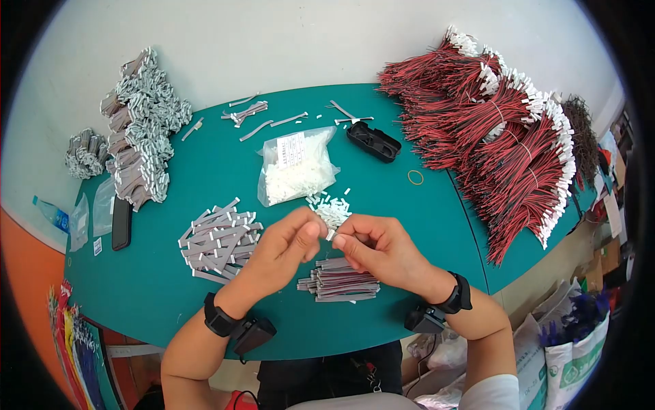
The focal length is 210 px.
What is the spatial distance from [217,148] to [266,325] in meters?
0.370

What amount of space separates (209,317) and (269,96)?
1.673 feet

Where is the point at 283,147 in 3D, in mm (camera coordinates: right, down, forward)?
(-62, -87, 344)

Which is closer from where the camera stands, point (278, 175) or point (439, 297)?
point (439, 297)

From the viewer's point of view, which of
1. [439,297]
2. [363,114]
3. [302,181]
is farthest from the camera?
[363,114]

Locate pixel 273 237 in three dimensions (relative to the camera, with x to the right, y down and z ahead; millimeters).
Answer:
(-50, 41, 221)

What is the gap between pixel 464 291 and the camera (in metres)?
0.195

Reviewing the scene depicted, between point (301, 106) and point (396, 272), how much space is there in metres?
0.423

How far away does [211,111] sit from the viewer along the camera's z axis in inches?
19.15

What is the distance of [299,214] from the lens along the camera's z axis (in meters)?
0.236

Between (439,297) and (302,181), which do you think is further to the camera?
(302,181)

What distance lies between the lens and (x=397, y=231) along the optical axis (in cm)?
20.7

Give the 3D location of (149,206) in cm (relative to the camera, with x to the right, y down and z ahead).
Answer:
(-38.2, 1.5, 35.5)

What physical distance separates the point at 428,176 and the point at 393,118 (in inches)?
6.39

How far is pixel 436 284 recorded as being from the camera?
0.201m

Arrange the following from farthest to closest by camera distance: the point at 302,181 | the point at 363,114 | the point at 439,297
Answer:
1. the point at 363,114
2. the point at 302,181
3. the point at 439,297

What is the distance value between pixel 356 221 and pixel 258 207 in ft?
0.624

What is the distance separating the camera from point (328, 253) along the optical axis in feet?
1.028

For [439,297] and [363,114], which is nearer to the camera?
[439,297]

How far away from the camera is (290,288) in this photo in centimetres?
28.7

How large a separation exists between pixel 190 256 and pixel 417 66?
658 millimetres

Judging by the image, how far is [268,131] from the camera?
0.437 m

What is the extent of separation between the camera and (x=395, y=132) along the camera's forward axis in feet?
1.381
